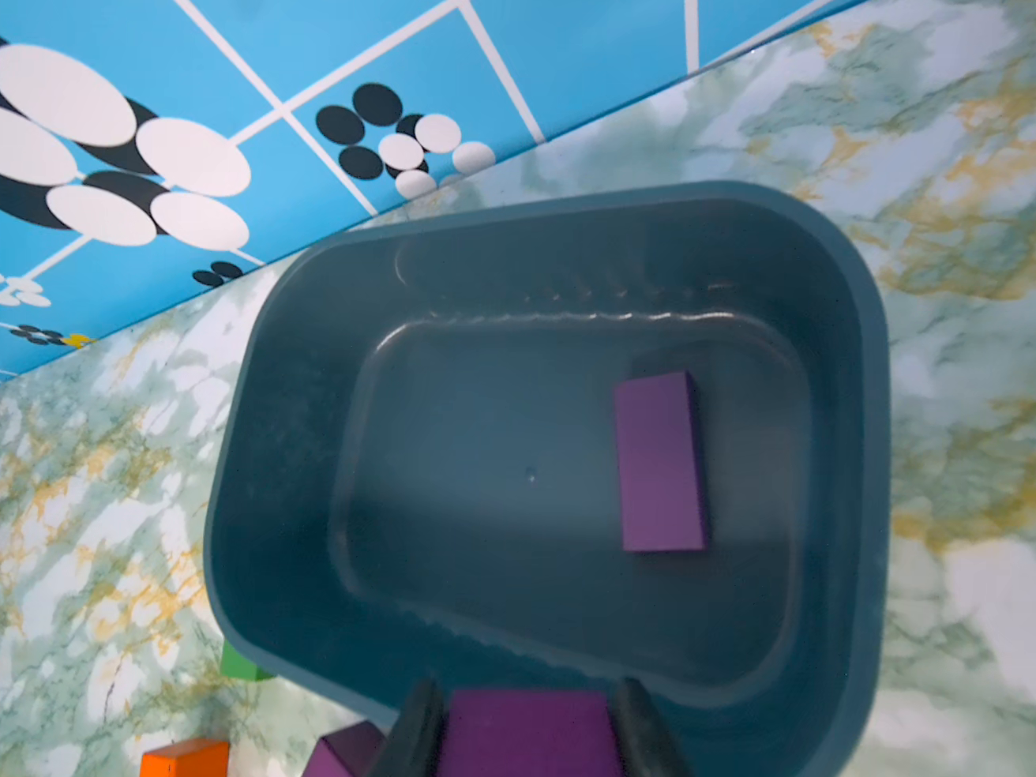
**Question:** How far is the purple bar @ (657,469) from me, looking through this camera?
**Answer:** Somewhere near 19.0 cm.

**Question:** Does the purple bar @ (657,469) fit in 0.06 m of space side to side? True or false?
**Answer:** True

